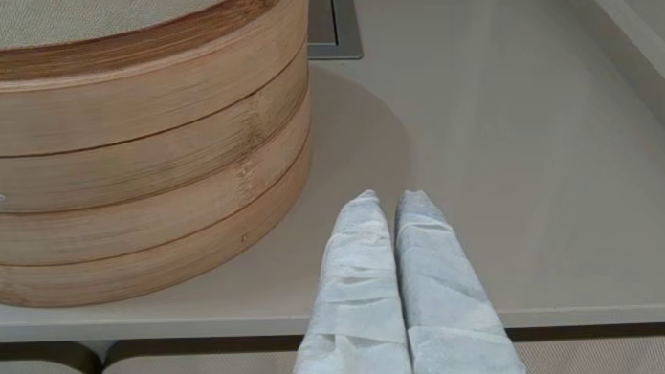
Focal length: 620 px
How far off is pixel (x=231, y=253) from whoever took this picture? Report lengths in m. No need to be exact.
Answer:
roughly 0.36m
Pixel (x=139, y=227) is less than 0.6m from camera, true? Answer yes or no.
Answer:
yes
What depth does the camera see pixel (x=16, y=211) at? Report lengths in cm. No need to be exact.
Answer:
roughly 29cm
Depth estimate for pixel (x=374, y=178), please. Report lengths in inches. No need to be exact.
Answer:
roughly 17in
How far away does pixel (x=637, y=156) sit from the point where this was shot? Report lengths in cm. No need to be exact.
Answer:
roughly 44cm
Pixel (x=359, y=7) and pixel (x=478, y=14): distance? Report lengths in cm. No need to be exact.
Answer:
roughly 11cm
